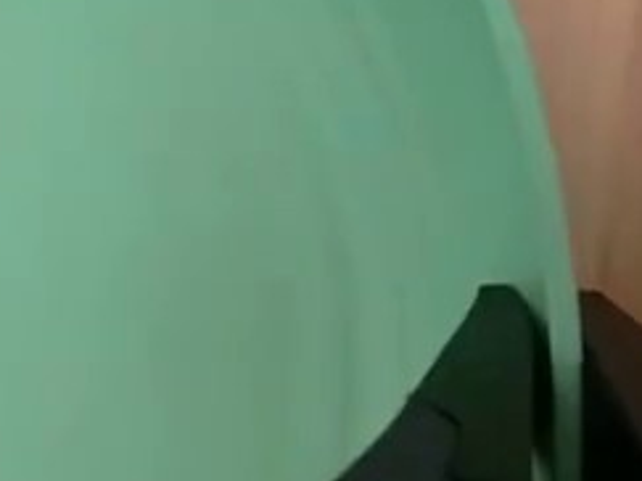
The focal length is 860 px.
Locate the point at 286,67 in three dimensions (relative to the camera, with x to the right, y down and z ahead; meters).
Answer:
(-0.005, -0.027, 0.135)

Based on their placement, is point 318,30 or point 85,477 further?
point 85,477

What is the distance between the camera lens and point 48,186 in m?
0.153

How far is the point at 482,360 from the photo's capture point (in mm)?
83

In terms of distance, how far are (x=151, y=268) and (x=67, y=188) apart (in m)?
0.021

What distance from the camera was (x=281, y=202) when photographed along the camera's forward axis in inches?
5.37

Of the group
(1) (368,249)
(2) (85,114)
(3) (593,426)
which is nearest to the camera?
(3) (593,426)

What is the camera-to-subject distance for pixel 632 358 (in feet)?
0.264

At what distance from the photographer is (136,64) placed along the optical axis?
0.146 m

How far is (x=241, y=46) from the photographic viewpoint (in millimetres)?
138

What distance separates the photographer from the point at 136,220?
147 mm

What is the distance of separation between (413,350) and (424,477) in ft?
0.200

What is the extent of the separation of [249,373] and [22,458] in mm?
46

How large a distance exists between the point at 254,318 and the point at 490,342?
0.058 m

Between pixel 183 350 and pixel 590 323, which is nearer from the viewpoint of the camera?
pixel 590 323

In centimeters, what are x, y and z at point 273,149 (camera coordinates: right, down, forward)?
(-0.7, -1.4, 13.7)

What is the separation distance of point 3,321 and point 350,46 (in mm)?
78

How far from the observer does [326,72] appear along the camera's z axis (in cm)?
13.1

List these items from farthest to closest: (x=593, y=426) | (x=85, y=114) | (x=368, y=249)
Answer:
(x=85, y=114) → (x=368, y=249) → (x=593, y=426)

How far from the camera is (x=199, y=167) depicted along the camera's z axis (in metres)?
0.142

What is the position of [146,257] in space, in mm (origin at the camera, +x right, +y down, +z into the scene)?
(-28, 3, 147)

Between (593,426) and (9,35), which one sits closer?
(593,426)
